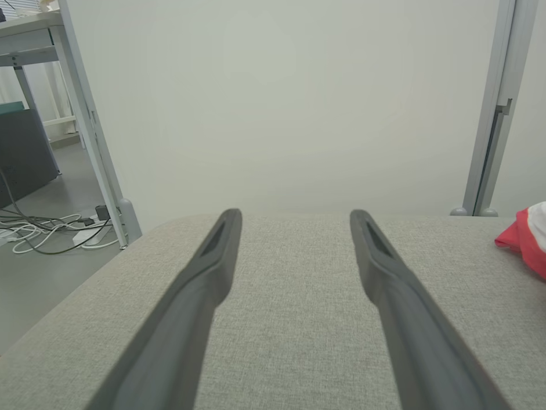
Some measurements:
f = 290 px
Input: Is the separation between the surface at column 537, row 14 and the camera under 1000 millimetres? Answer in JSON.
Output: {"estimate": true}
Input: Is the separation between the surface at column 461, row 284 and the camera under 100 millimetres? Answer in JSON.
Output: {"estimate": false}
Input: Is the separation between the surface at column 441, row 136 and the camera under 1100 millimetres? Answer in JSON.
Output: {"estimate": true}
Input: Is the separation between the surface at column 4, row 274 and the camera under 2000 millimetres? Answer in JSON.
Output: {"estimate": true}
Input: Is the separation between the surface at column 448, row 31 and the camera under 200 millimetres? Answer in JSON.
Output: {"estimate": false}
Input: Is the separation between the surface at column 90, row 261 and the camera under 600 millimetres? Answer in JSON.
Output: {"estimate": false}
